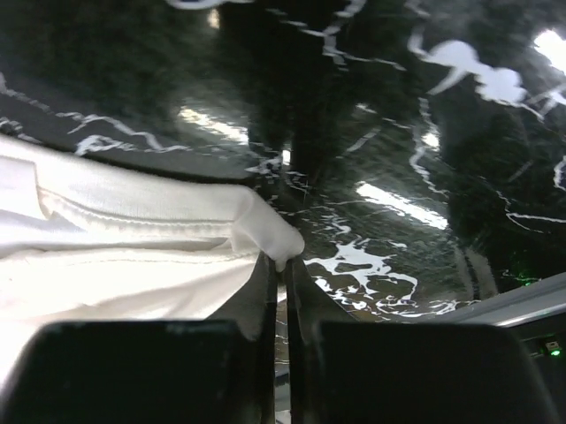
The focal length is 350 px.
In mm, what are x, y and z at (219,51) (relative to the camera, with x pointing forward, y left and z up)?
(80, 16, 38)

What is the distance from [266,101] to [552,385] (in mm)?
238

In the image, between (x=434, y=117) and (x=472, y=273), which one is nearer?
(x=434, y=117)

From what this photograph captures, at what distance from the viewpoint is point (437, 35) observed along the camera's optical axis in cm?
7.6

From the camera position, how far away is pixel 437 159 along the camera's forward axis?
0.349 ft

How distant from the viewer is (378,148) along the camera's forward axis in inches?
4.08

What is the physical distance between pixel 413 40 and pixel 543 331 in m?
0.22

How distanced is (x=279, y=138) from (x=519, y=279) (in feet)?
0.49

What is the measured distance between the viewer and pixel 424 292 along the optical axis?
18.8cm

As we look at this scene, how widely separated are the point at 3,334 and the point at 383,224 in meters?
0.23

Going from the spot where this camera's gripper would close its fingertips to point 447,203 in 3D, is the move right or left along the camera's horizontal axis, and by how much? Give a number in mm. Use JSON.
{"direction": "right", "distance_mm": 60}

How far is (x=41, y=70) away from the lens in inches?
3.34

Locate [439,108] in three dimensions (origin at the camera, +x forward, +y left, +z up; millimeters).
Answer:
(91, -41, 29)

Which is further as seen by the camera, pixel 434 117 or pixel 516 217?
pixel 516 217

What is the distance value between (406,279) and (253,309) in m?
0.11

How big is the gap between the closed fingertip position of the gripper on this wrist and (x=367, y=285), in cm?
5.8

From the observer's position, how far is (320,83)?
86mm

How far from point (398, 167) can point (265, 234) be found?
0.171ft

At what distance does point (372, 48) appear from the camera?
7.8 centimetres

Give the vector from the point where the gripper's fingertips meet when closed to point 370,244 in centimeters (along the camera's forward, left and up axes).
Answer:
(-0.1, -3.8, 0.7)

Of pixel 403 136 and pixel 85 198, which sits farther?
pixel 85 198

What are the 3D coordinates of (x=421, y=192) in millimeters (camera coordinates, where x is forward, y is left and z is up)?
(120, -47, 8)

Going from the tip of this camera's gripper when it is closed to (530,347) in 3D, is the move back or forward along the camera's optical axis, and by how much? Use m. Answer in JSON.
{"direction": "forward", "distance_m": 0.068}

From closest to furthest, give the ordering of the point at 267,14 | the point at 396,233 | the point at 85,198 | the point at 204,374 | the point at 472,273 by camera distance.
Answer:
1. the point at 204,374
2. the point at 267,14
3. the point at 85,198
4. the point at 396,233
5. the point at 472,273

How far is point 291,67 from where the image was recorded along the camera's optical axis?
8.3 cm

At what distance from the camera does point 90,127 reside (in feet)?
0.33

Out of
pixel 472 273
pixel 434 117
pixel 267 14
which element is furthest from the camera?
pixel 472 273
